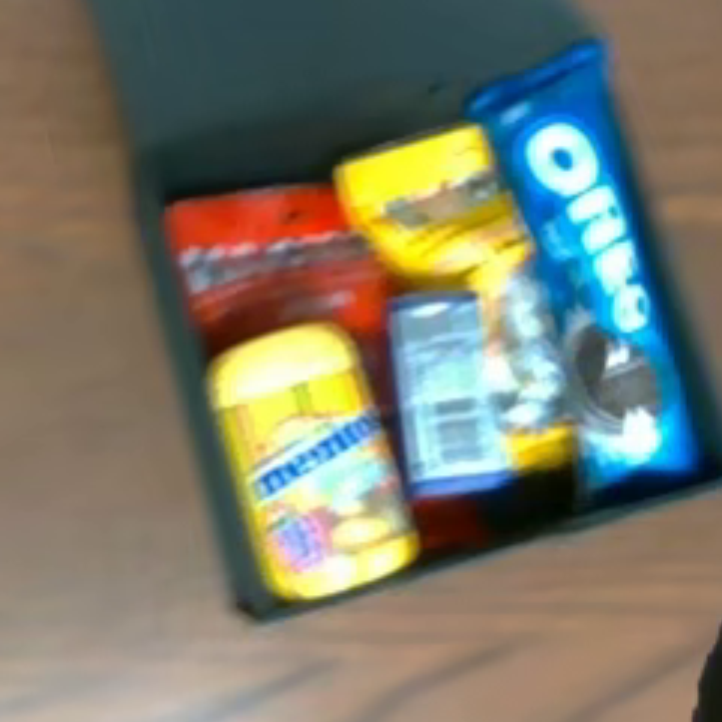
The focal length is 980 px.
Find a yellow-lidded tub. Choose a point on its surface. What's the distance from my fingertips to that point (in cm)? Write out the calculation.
Where the fingertips would meet: at (233, 665), depth ≈ 9.5 cm
Yellow-lidded tub: at (313, 468), depth ≈ 33.7 cm
Ahead = object depth - fingertip depth = 33.7 - 9.5 = 24.2 cm
Right of the fingertips ≈ 2.5 cm
Down from the fingertips ≈ 1.7 cm
Straight-line distance = √(ahead² + right² + down²) = √(24.2² + 2.5² + 1.7²) = 24.4 cm
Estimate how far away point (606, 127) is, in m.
0.385
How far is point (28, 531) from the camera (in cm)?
40.7
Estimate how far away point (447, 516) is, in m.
0.400
